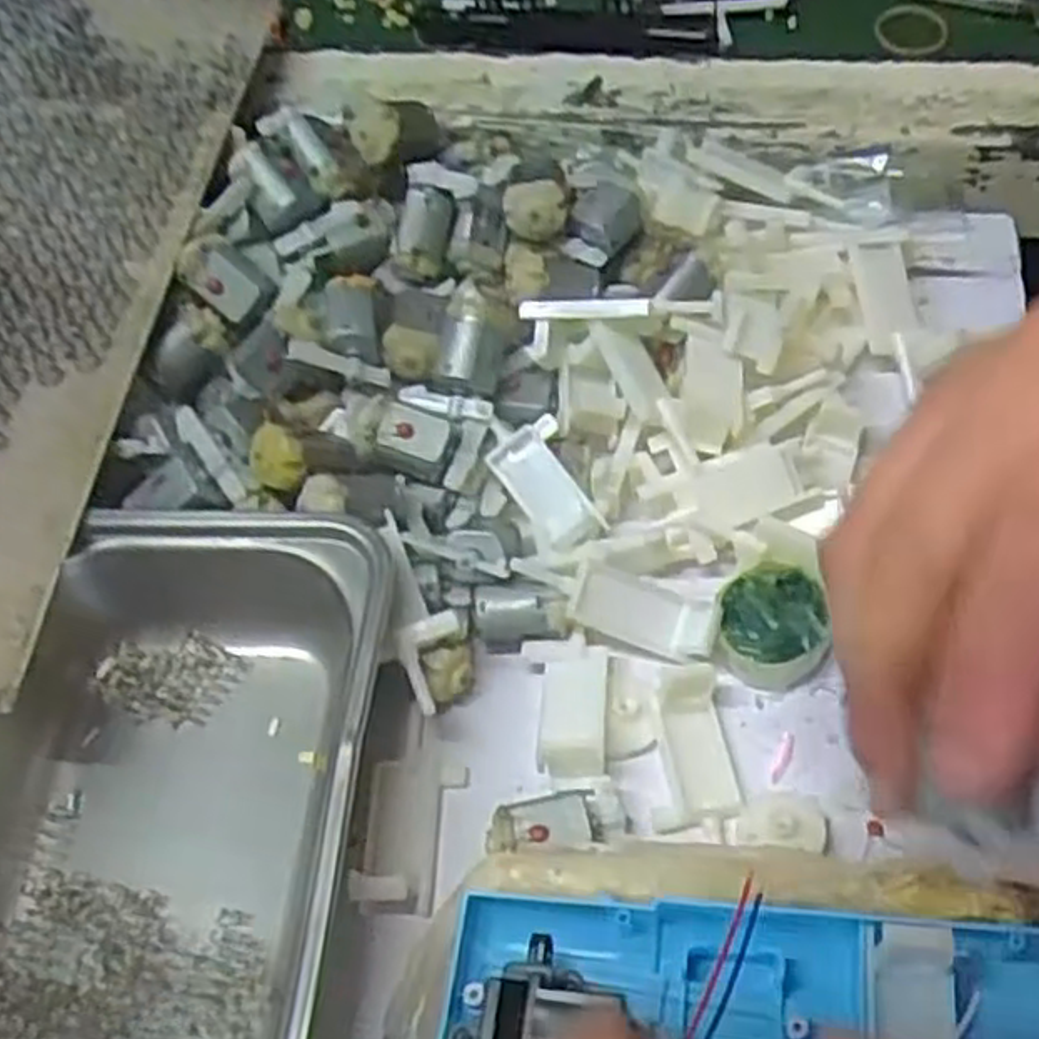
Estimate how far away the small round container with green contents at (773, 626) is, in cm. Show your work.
Edge pixels: (772, 561), (772, 691)
True size ≈ 3.7 cm
Size in pixels = 691 - 561 = 130 px
Focal length ≈ 1120 px
Depth = focal length · true size / size in pixels = 1120 · 3.7 / 130 = 31.9 cm
